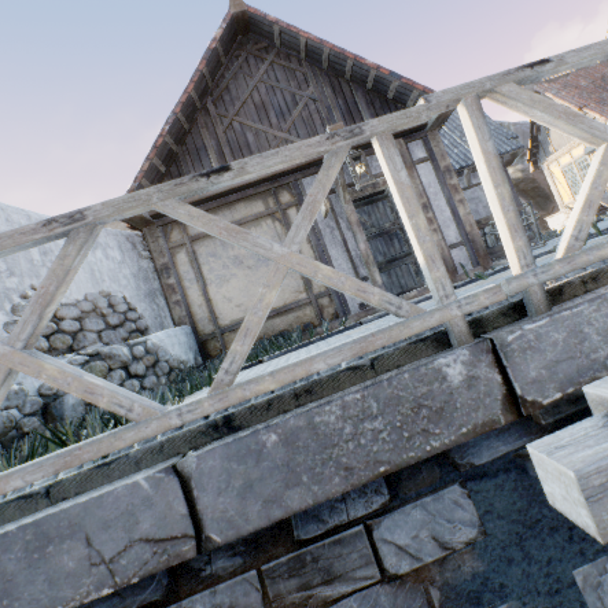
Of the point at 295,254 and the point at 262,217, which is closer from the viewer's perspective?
the point at 295,254

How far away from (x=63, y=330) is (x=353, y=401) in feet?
16.3

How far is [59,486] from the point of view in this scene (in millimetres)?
2058

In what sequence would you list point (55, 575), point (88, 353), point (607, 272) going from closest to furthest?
point (55, 575)
point (607, 272)
point (88, 353)

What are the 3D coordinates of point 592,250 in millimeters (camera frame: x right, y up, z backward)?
(1378, 258, -1987)

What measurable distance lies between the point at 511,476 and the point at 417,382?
67 centimetres

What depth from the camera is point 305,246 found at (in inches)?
318

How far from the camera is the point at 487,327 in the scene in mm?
2070

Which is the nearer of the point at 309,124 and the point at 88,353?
the point at 88,353

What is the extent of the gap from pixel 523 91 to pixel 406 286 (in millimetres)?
10208

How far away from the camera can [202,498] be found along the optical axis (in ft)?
6.24

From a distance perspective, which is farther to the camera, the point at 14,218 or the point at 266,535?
the point at 14,218

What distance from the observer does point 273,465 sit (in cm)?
190

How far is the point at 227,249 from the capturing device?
318 inches

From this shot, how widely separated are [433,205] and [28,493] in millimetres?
7561

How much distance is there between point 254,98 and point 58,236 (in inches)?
270

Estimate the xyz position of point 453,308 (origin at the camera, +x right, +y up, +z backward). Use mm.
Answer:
(689, -13, -1981)

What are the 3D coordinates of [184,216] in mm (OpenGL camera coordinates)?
(-537, 407, -2008)

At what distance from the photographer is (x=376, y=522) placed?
206cm

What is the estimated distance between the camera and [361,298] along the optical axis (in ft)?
6.55

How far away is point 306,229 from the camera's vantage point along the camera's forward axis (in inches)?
79.3

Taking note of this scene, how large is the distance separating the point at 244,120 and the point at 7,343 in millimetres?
6856

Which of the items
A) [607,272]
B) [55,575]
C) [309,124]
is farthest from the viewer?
[309,124]
